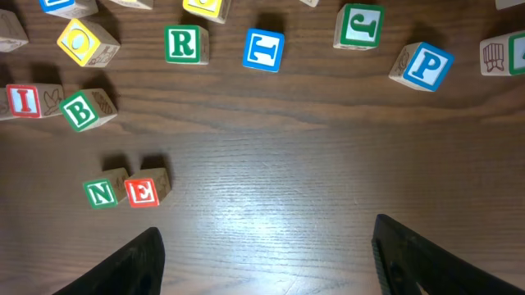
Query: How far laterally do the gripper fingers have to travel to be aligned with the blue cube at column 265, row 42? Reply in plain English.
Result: Roughly 3 millimeters right for the blue cube at column 265, row 42.
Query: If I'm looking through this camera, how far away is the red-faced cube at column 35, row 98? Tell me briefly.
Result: Depth: 242 millimeters.
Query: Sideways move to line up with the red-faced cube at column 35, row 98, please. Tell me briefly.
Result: Approximately 207 millimeters left.
